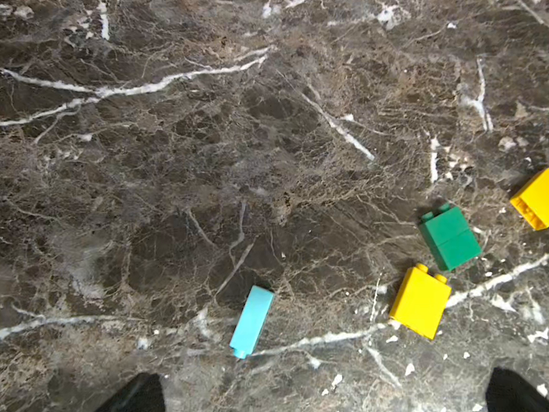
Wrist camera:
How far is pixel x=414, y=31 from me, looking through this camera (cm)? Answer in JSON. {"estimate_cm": 30.8}
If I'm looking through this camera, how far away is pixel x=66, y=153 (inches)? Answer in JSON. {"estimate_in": 11.9}
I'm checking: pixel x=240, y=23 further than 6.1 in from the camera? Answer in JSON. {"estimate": true}
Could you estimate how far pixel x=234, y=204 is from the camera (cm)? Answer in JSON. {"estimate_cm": 28.2}
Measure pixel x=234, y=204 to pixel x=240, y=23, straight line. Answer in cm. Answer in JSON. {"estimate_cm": 16.5}
